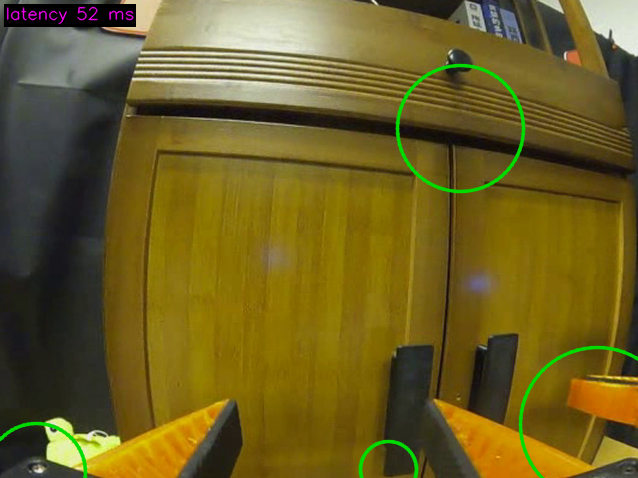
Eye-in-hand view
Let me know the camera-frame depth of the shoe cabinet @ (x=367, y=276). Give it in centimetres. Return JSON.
{"value_cm": 30.0}

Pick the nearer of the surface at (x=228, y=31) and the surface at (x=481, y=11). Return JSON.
{"value": "surface at (x=228, y=31)"}

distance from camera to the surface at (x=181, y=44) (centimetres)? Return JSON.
{"value_cm": 27.6}

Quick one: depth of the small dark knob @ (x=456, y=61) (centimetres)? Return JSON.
{"value_cm": 30.0}

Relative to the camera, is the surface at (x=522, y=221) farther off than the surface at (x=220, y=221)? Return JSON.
{"value": true}

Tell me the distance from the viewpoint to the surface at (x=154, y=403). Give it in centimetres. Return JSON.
{"value_cm": 26.2}

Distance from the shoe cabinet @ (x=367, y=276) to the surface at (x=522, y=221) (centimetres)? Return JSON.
{"value_cm": 16.5}

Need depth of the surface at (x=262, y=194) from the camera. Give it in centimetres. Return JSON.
{"value_cm": 28.9}

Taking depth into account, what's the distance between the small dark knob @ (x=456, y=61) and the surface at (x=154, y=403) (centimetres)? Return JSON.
{"value_cm": 42.4}

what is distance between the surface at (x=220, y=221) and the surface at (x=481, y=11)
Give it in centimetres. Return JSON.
{"value_cm": 65.5}

